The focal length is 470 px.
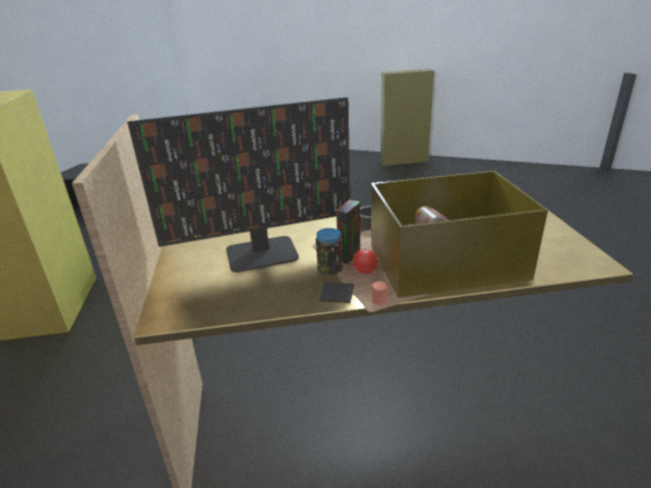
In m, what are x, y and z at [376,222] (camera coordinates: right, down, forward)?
(0.157, -0.067, 1.429)

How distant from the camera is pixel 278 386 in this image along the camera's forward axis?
202.5 centimetres

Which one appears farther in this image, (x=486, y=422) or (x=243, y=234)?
(x=486, y=422)

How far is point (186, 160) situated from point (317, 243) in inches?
17.23

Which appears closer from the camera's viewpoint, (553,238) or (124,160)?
(124,160)

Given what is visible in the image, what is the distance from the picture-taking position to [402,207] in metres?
1.492

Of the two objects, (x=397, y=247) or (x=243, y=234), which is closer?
(x=397, y=247)

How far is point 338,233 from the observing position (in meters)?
1.362

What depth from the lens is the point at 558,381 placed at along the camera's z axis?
1.982 m

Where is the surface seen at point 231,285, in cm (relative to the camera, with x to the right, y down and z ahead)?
(-27.7, 12.1, 137.9)

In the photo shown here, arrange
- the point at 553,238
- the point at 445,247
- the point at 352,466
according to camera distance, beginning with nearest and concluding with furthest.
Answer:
the point at 445,247, the point at 553,238, the point at 352,466

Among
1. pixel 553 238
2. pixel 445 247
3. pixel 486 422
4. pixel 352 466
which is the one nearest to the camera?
pixel 445 247

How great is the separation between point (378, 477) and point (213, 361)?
36.71 inches

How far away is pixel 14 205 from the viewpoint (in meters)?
2.055

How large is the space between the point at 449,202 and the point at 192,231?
811mm

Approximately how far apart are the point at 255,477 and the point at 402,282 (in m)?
0.942

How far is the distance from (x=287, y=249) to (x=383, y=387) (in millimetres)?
844

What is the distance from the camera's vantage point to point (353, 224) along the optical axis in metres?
1.421

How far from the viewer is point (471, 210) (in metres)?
1.539

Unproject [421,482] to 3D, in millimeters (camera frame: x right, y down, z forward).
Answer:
(332, 823, 1616)

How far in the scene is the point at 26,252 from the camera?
216.7 centimetres

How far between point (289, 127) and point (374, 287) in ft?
1.708

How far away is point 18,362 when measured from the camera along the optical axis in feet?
7.317
